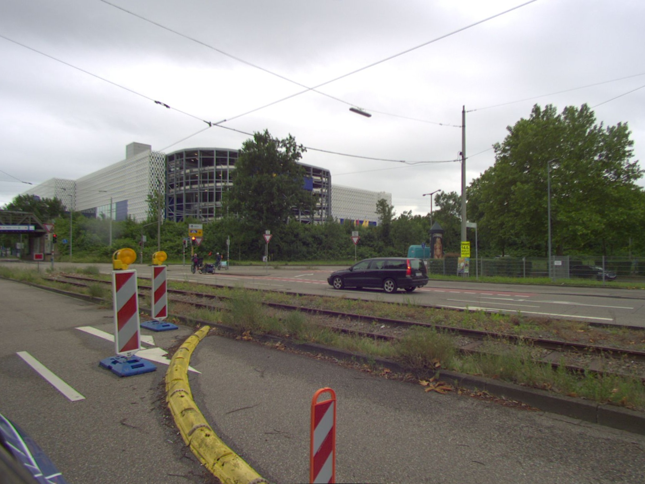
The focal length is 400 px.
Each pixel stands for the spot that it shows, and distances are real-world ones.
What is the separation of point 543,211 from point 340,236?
3597 cm

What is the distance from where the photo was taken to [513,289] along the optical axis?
18.1 metres

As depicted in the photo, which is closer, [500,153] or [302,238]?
[500,153]

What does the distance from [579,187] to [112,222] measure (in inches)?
2625

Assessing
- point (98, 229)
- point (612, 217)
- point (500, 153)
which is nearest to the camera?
point (612, 217)

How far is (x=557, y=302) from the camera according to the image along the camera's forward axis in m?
13.0

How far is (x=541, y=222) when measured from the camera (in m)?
35.3

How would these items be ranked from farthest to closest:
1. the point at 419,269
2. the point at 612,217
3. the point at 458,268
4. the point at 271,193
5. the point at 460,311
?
1. the point at 271,193
2. the point at 612,217
3. the point at 458,268
4. the point at 419,269
5. the point at 460,311

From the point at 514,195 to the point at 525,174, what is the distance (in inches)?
191

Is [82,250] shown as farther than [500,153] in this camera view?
Yes

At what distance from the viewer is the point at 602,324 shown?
27.1 ft

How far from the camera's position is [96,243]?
66.2m

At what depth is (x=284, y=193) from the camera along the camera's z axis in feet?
234

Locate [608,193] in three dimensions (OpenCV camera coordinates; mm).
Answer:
(25048, -4120, 34083)

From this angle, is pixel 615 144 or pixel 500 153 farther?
pixel 500 153

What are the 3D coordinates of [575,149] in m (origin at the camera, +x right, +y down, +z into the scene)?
(25.03, -8.92, 38.70)

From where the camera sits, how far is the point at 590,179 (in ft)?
114

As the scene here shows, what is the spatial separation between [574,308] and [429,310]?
14.6 ft

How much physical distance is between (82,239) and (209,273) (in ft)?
143

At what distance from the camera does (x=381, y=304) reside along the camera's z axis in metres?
11.9

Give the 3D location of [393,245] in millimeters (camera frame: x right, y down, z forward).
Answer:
(13813, 579, 76983)

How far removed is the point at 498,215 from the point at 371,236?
3882 centimetres

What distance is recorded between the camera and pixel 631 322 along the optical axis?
9.16 m
